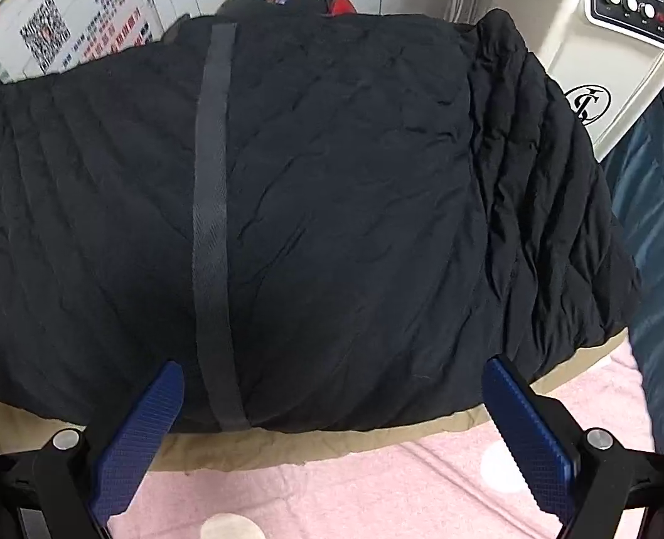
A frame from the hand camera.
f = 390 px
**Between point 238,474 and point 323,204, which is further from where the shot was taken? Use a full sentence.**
From the camera's viewpoint, the farther of point 323,204 and point 238,474 is point 238,474.

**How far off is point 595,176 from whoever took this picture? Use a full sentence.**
The depth of point 595,176 is 16.1cm.

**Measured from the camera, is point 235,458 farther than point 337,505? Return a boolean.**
False

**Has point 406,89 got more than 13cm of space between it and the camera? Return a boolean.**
True

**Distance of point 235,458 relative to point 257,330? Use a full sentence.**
The segment joining point 257,330 and point 235,458 has a length of 10.5cm.

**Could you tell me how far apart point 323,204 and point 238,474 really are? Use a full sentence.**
distance from point 323,204 to point 238,474 is roughly 31.1cm

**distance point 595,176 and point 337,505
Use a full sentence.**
As the crow flies, point 595,176 to point 337,505 is 34.9cm.

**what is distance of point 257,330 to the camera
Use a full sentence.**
The distance from the camera to point 257,330 comes out to 14.1cm.

